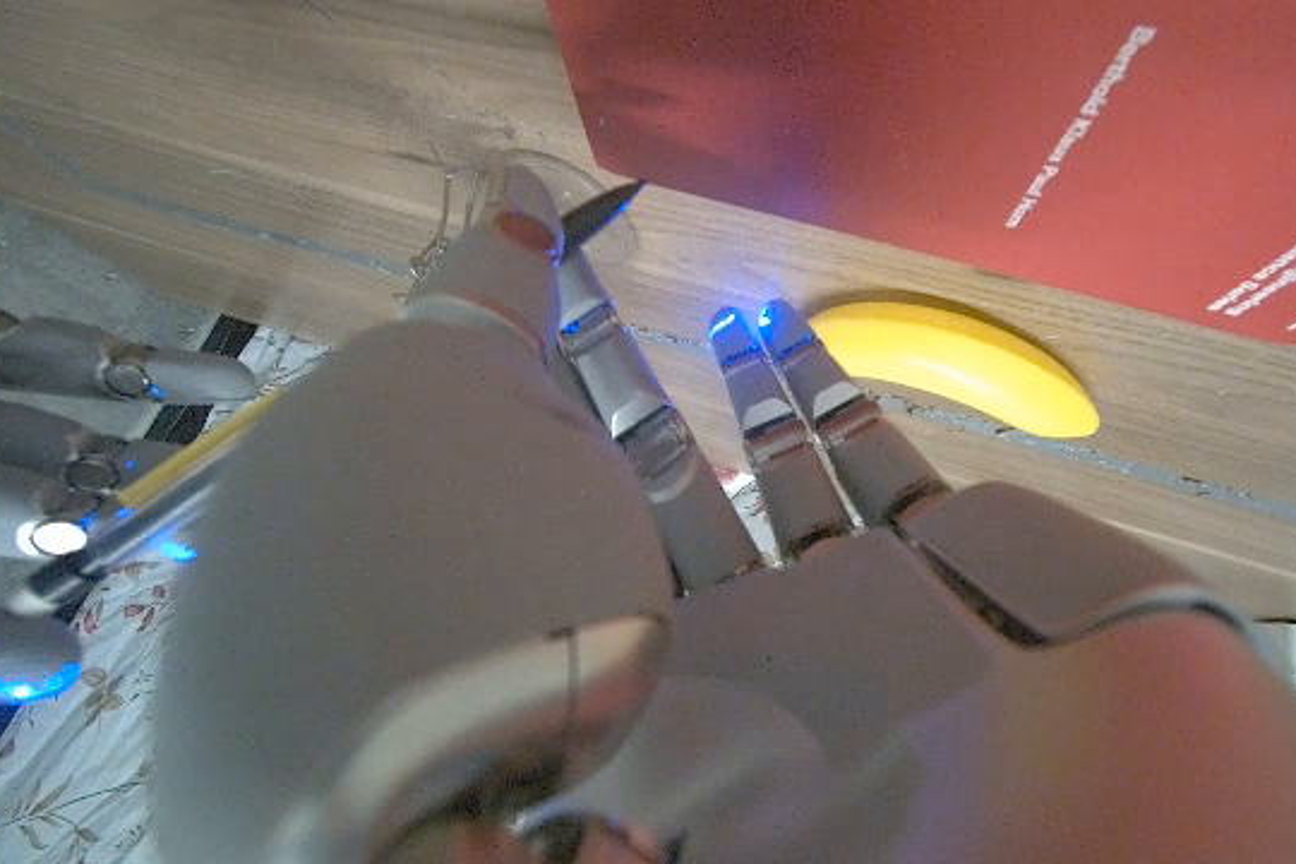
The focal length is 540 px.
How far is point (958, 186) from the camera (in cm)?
15.1
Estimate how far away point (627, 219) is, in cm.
26.7
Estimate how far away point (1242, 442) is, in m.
0.28
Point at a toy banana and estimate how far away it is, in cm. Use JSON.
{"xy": [956, 363], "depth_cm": 24.8}
